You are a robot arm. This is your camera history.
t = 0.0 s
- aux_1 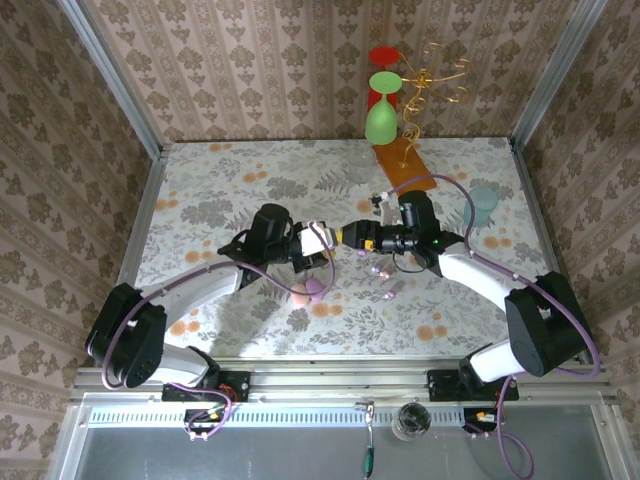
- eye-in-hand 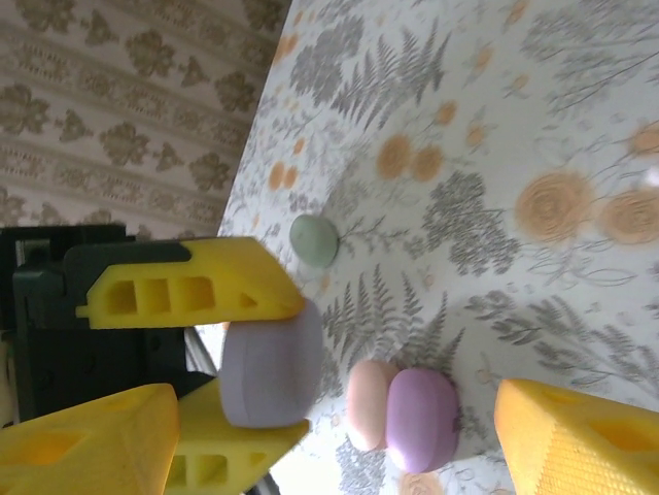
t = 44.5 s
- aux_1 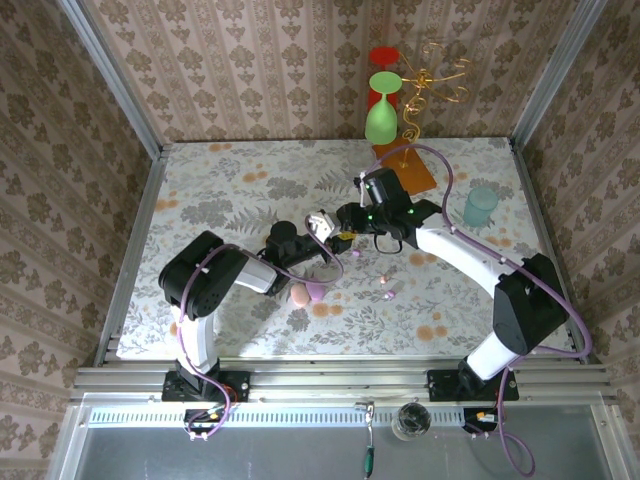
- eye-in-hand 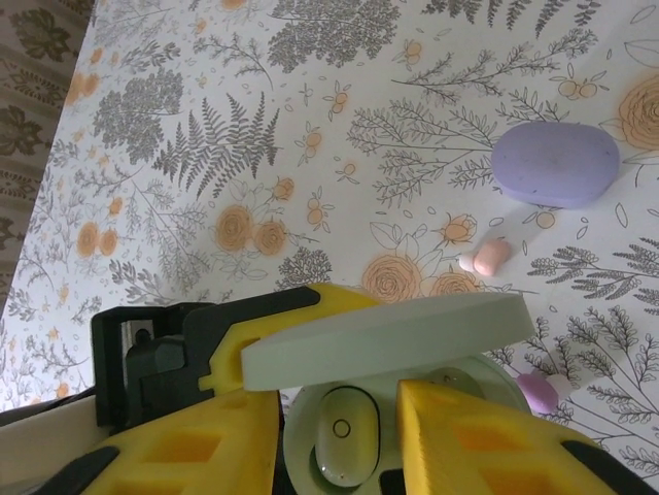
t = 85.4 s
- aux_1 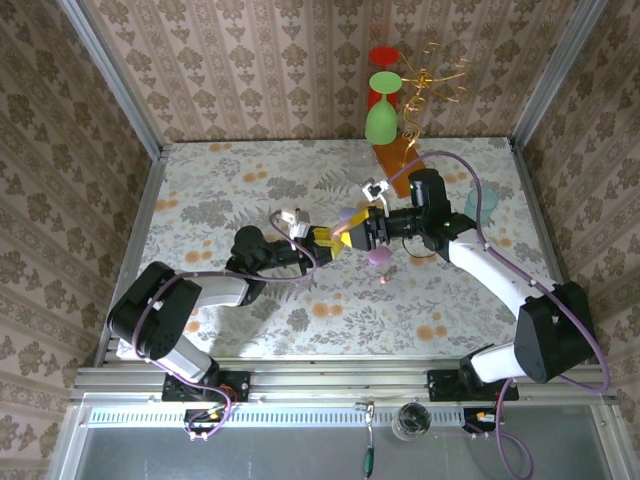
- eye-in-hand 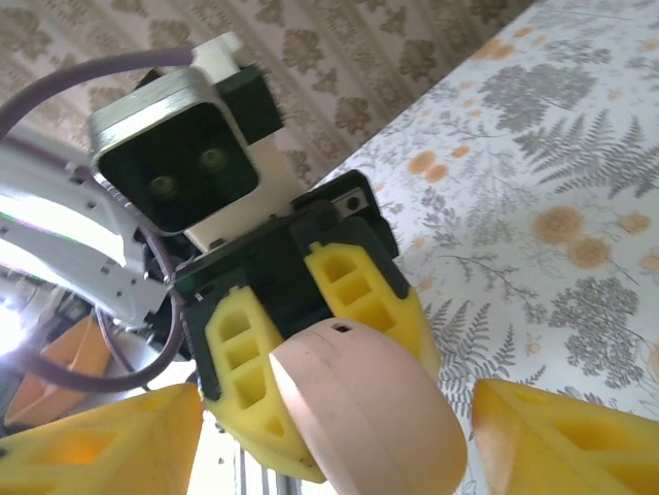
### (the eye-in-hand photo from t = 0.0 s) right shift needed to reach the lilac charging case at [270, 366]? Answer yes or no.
No

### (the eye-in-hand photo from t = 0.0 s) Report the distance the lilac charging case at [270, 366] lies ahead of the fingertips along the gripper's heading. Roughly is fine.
Around 1 inch

